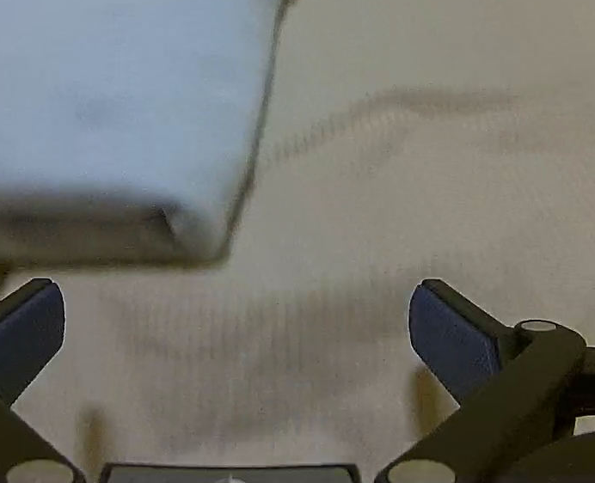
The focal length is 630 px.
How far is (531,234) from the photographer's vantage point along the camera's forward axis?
19.4 cm

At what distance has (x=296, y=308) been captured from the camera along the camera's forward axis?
7.35 inches

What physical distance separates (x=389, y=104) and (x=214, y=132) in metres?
0.070

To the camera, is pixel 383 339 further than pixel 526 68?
No

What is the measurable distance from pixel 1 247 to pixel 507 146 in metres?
0.183

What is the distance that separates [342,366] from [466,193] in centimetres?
7.1

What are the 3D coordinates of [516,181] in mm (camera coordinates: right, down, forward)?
(74, -18, 208)

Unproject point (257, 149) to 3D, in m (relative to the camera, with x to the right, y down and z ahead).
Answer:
(-0.014, -0.032, 0.226)

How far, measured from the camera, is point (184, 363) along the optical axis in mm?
185

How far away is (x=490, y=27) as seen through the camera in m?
0.267

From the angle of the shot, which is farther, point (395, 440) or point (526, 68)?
point (526, 68)

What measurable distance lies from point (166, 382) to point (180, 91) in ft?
0.324

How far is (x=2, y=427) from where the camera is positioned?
0.066 meters

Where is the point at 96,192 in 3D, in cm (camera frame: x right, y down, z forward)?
(-6.2, -1.5, 19.2)

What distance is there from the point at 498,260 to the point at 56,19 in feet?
0.644

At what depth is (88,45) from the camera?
0.229m

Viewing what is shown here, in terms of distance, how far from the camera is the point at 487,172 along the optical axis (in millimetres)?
212

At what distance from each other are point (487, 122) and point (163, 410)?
0.151 m

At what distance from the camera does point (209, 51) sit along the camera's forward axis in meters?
0.231

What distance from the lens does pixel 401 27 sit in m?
0.271

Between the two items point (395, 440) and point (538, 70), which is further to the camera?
point (538, 70)
